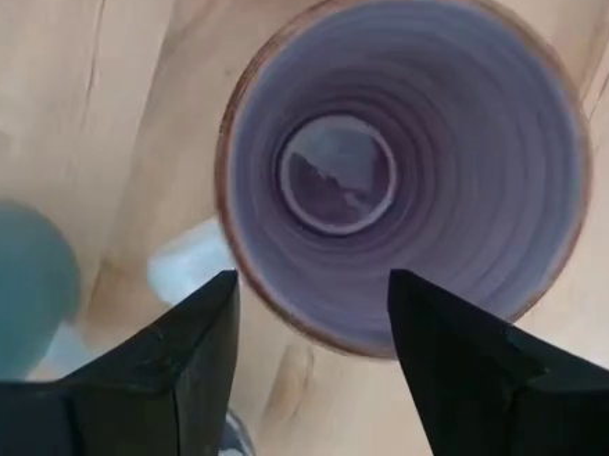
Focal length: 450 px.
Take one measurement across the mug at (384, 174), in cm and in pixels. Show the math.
Physical size: about 8.5 cm
Edge pixels: (230, 100), (563, 261)
Size in the image = sqrt((563 - 230)^2 + (261 - 100)^2) = 370 px
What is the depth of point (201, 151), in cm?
19.7
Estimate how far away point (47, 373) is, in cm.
20.2
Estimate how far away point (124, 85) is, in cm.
19.3
